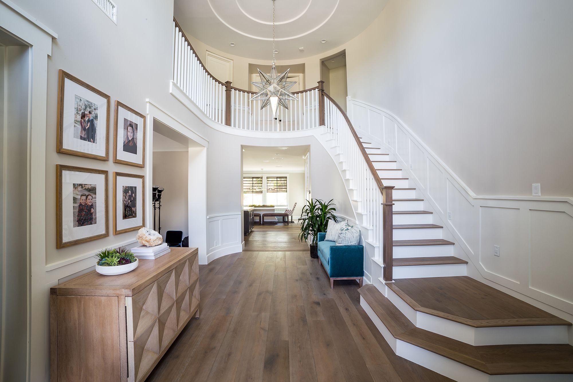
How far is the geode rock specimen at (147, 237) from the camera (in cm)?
210.9
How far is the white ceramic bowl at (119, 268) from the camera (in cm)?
161.9
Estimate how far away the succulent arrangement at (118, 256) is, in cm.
169.6
